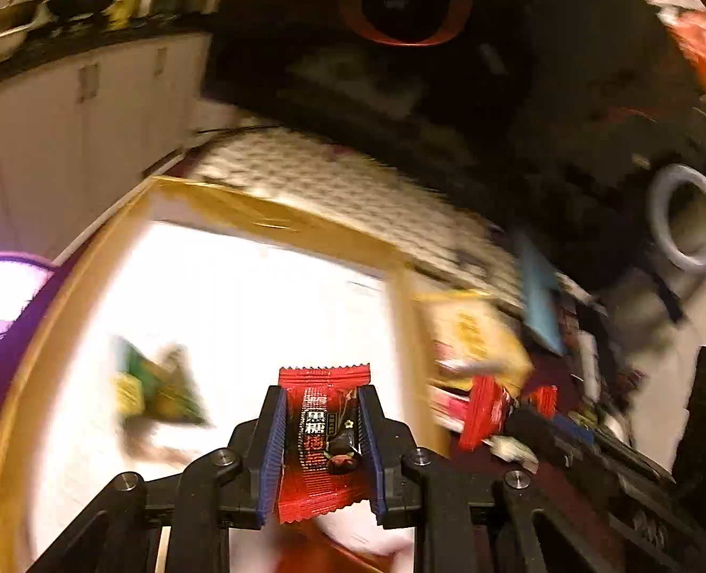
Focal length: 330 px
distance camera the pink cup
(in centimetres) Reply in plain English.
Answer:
This photo doesn't show any pink cup.
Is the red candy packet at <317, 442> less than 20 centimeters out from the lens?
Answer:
yes
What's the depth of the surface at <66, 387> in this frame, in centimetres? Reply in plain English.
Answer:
Close to 12.7 centimeters.
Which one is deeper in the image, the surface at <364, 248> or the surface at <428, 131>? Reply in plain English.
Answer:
Looks like the surface at <428, 131>.
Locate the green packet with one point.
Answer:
<161, 387>
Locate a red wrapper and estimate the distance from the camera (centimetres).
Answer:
<331, 572>, 11.7 centimeters
